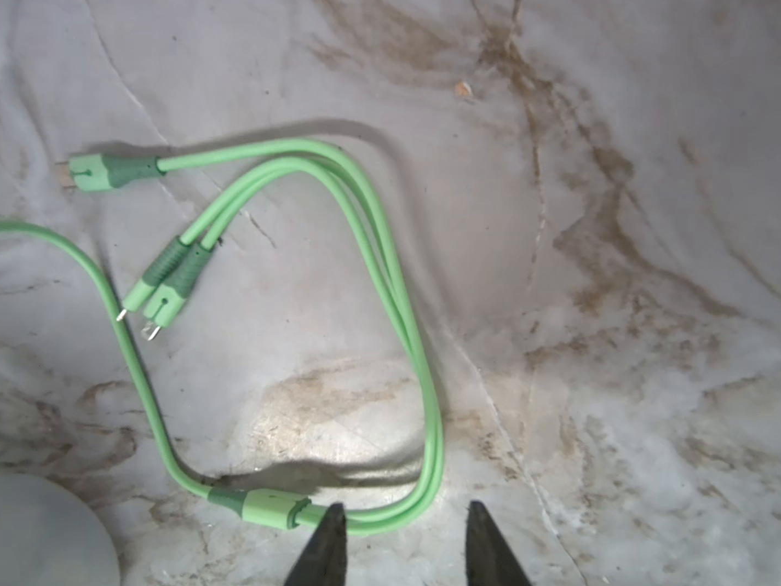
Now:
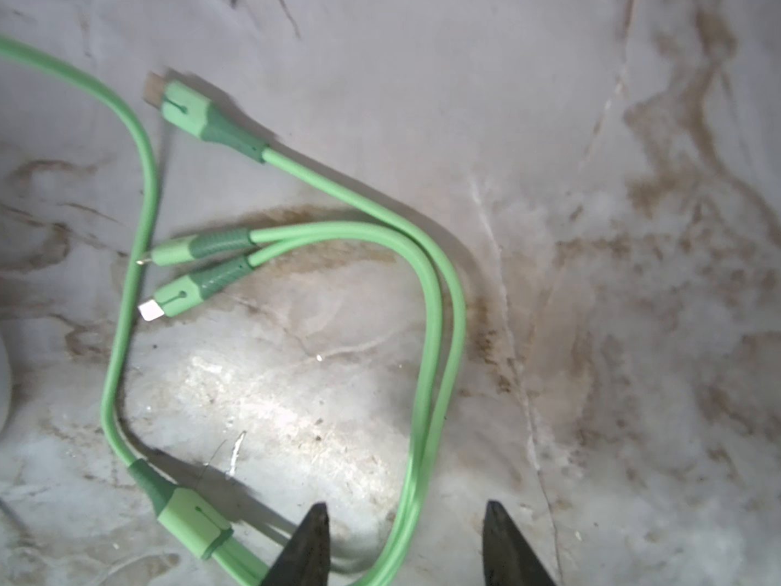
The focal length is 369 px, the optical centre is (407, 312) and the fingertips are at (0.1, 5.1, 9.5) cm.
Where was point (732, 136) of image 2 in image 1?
[650, 238]
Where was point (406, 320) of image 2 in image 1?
[417, 440]
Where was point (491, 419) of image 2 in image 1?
[506, 502]
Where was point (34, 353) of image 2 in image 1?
[128, 528]
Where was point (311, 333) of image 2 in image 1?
[343, 466]
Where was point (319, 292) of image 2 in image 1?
[340, 434]
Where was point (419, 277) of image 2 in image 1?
[418, 405]
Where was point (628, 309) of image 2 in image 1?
[599, 392]
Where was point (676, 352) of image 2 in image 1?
[649, 417]
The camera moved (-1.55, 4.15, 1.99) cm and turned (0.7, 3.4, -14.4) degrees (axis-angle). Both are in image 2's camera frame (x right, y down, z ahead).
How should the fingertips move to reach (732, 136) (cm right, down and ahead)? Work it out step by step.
In image 1: (650, 238)
Lens distortion: small
With the camera's turn undone = (650, 238) rotated by (-0.7, -3.4, 14.4) degrees = (629, 303)
Shift in y = 303 - 136 = 167 px
Pixels from centre = 303 - 312 = -9 px
Depth = (focal length · move down - pixels from centre · move ahead) / shift = (369 · 4.15 - (-9) · 1.99) / 167 = (1531.35 - (-17.91)) / 167 = 1549.26 / 167 = 9.3 cm
Right of the camera ≈ 8.2 cm
Down from the camera ≈ -4.1 cm
Offset = (right, down, depth) - fingertips = (8.2, -4.1, 9.3) - (0.1, 5.1, 9.5) = (8.1, -9.2, -0.2) cm
Between the fingers? no
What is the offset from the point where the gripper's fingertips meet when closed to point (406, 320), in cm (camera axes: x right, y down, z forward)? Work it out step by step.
In image 1: (417, 440)
Lens distortion: small
With the camera's turn undone = (417, 440) rotated by (-0.7, -3.4, 14.4) degrees = (362, 441)
Shift in y = 441 - 320 = 121 px
Pixels from centre = 441 - 312 = 129 px
Depth = (focal length · move down - pixels from centre · move ahead) / shift = (369 · 4.15 - 129 · 1.99) / 121 = (1531.35 - 256.71) / 121 = 1274.64 / 121 = 10.5 cm
Right of the camera = (x - centre x) · depth / focal length = (406 - 407) · 10.5 / 369 = 0.0 cm
Down from the camera = (y - centre y) · depth / focal length = (320 - 312) · 10.5 / 369 = 0.2 cm
Offset = (right, down, depth) - fingertips = (0.0, 0.2, 10.5) - (0.1, 5.1, 9.5) = (-0.1, -4.9, 1.0) cm
Between the fingers? no
